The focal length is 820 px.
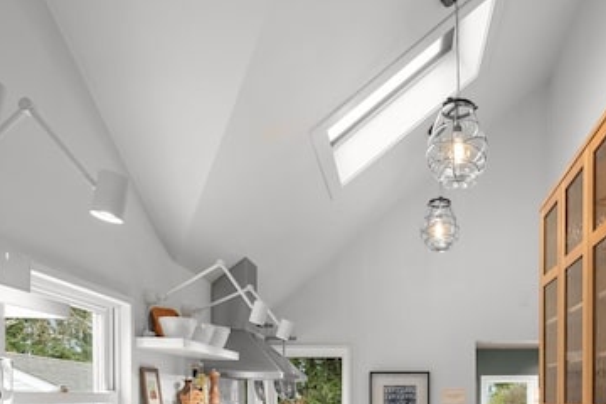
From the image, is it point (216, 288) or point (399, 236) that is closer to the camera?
point (216, 288)

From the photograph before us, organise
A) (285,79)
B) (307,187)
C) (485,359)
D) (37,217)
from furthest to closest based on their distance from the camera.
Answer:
(485,359) > (307,187) > (285,79) > (37,217)

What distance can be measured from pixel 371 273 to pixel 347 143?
1.70 metres

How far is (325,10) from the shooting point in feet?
9.43

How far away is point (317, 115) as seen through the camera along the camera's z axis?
3.79 m

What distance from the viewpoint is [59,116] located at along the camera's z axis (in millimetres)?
2719

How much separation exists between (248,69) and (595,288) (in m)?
1.40

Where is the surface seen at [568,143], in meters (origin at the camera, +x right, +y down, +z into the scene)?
(1.76, -0.39, 5.31)

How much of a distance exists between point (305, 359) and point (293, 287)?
2.01ft

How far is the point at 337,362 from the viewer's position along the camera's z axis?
650 centimetres

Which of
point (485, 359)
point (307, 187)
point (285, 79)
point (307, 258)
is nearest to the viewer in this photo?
point (285, 79)

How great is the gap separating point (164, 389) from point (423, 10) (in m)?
2.09

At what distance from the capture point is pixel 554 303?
11.7ft

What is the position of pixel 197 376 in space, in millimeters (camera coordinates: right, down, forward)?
(-552, 920, 4338)

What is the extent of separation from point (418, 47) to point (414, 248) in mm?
2856

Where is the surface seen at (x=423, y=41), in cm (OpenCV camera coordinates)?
(57, -75, 385)

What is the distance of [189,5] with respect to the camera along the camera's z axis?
8.28 ft

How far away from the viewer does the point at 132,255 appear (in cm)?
349

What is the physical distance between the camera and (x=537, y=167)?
21.0ft

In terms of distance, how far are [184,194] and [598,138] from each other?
171 centimetres

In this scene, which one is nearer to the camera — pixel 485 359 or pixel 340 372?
pixel 340 372

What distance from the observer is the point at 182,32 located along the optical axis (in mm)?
2636

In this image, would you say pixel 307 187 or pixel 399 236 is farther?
pixel 399 236
